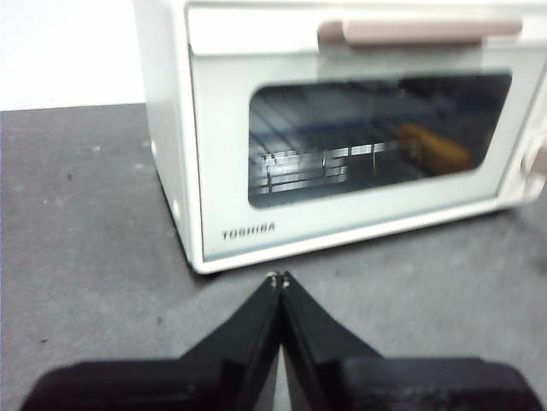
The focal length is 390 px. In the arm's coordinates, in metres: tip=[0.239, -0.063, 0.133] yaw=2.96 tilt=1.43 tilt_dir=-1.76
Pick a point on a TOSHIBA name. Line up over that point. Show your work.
TOSHIBA name: at (249, 232)
Spot straight below the gripper: below the picture
Gap right in the picture ~ -0.020 m
Gap up in the picture ~ 0.143 m
Picture right, in the arm's axes = (cos(yaw), sin(yaw)) = (cos(2.96), sin(2.96)) = (-0.984, 0.181)
Picture up, in the arm's axes = (-sin(yaw), cos(yaw)) = (-0.181, -0.984)
Move = gap right * picture right + gap up * picture up = -0.020 * (-0.984, 0.181) + 0.143 * (-0.181, -0.984) = (-0.006, -0.144) m
Goal = tip + move = (0.239, -0.063) + (-0.006, -0.144) = (0.233, -0.207) m
Distance to move = sqrt((-0.006)**2 + (-0.144)**2) = 0.144 m
Lined up to begin with (within 0.02 m)? 0.144 >= 0.02, so no
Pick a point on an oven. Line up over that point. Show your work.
Oven: at (282, 227)
Spot straight below the gripper: below the picture
Gap right in the picture ~ 0.003 m
Gap up in the picture ~ 0.153 m
Picture right, in the arm's axes = (cos(yaw), sin(yaw)) = (cos(2.96), sin(2.96)) = (-0.984, 0.181)
Picture up, in the arm's axes = (-sin(yaw), cos(yaw)) = (-0.181, -0.984)
Move = gap right * picture right + gap up * picture up = 0.003 * (-0.984, 0.181) + 0.153 * (-0.181, -0.984) = (-0.031, -0.150) m
Goal = tip + move = (0.239, -0.063) + (-0.031, -0.150) = (0.208, -0.213) m
Distance to move = sqrt((-0.031)**2 + (-0.150)**2) = 0.153 m
Lined up to begin with (within 0.02 m)? 0.153 >= 0.02, so no
